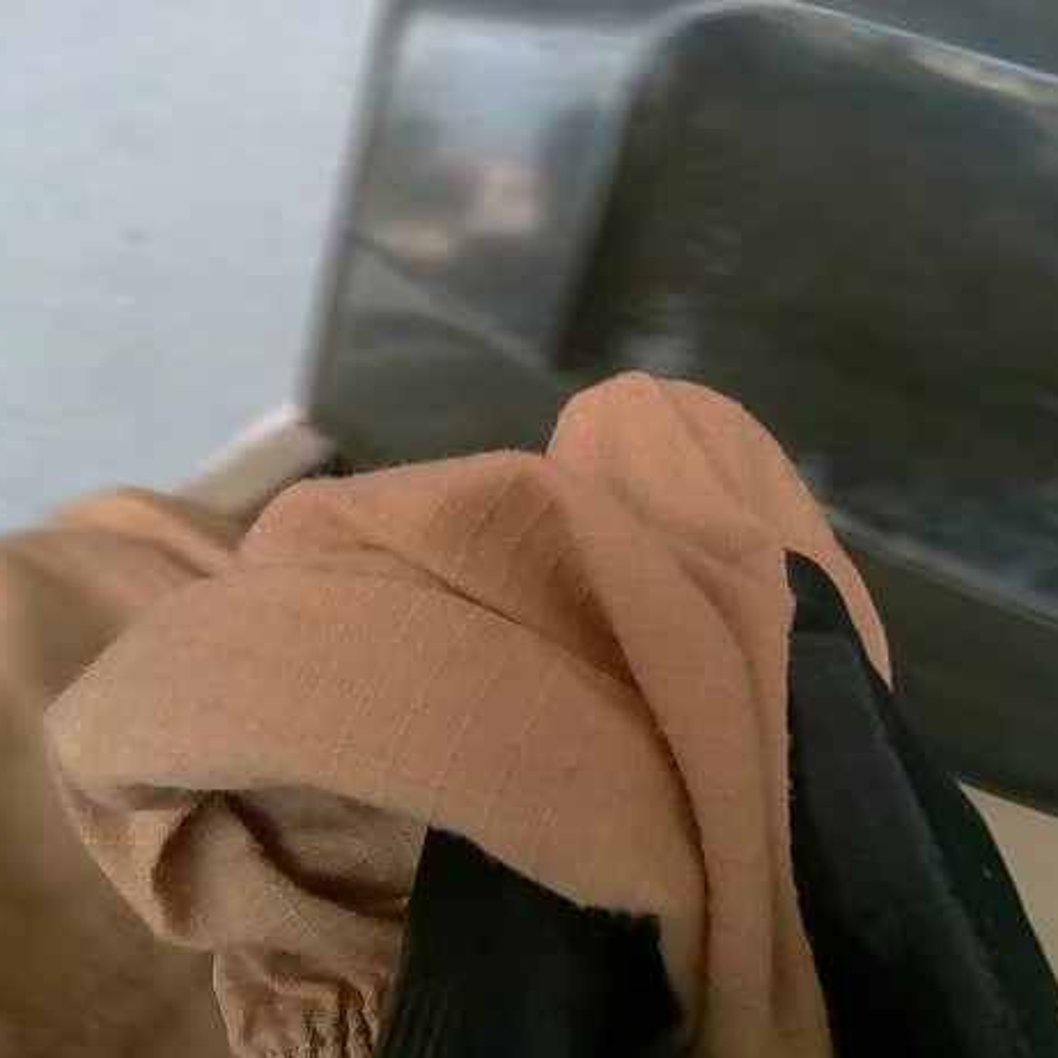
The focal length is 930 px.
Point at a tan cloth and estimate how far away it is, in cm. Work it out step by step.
Pixel: (519, 652)
Opposite edges: (53, 738), (786, 738)
Size in pixels = 786 - 53 = 733 px
Actual size: about 5.0 cm
Distance from the camera = focal length * actual size / size in pixels = 930 * 5.0 / 733 = 6.3 cm
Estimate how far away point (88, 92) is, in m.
0.393
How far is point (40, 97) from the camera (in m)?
0.397
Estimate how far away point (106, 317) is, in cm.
42.5
